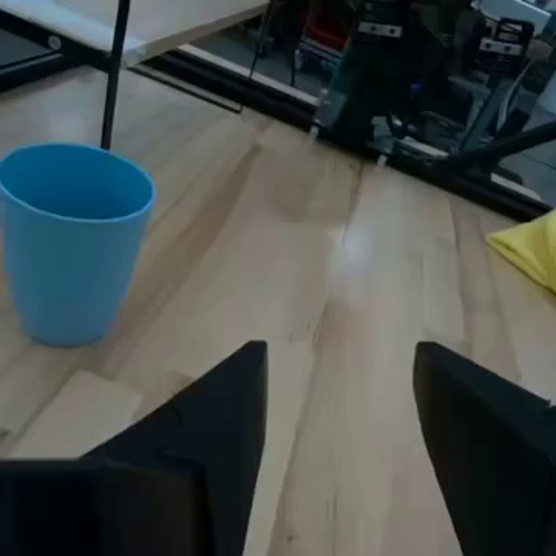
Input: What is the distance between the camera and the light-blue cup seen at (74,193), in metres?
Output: 0.296 metres from the camera.
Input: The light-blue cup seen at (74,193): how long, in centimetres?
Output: I'd say 11.8 centimetres.
